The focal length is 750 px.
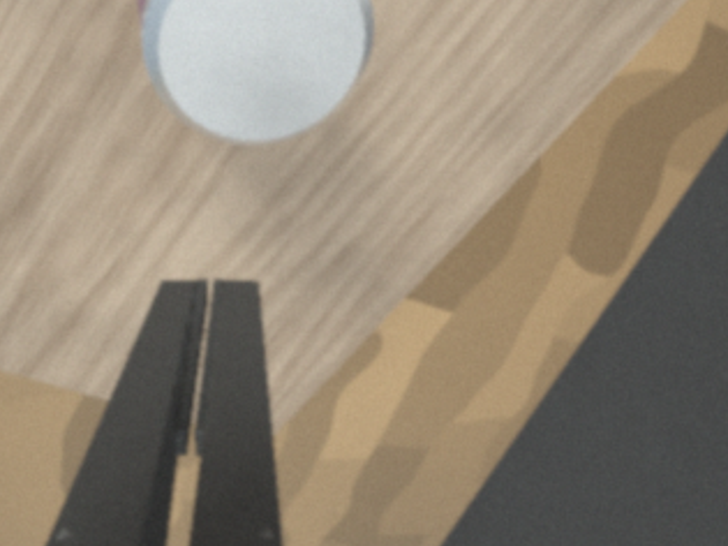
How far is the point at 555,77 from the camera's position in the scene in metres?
0.39

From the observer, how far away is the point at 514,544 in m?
2.29

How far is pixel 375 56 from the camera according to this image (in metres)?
0.35

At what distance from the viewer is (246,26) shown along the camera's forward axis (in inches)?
7.70

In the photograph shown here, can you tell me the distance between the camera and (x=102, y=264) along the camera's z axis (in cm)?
38.4

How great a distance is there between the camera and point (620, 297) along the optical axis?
5.432 ft

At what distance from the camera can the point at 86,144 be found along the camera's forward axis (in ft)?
1.10

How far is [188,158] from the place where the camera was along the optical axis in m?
0.36

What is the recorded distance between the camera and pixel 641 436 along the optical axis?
6.775 ft
